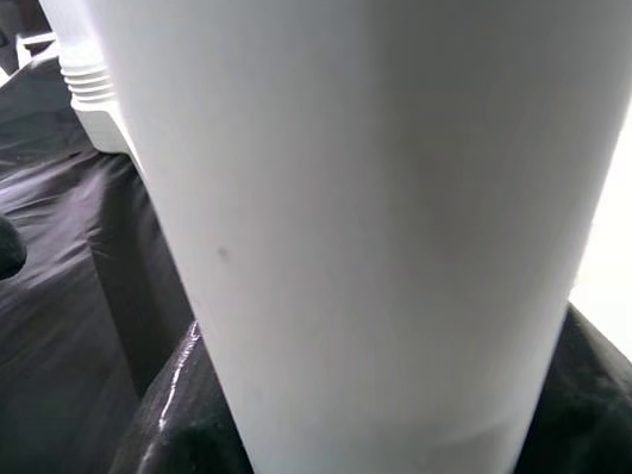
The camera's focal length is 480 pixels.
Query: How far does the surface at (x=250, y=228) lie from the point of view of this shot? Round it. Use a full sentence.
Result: The surface at (x=250, y=228) is at a depth of 0.04 m.
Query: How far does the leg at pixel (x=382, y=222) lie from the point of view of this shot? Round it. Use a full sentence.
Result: The leg at pixel (x=382, y=222) is at a depth of 0.04 m.
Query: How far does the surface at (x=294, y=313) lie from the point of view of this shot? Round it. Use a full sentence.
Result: The surface at (x=294, y=313) is at a depth of 0.05 m.
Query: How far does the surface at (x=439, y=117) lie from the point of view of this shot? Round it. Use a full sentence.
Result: The surface at (x=439, y=117) is at a depth of 0.04 m.
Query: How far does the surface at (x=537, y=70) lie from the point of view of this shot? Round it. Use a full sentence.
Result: The surface at (x=537, y=70) is at a depth of 0.04 m.
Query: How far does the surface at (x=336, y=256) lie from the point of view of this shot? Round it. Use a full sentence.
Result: The surface at (x=336, y=256) is at a depth of 0.04 m.
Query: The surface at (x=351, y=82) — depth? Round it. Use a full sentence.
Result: From where the picture was taken, the surface at (x=351, y=82) is about 0.04 m away.
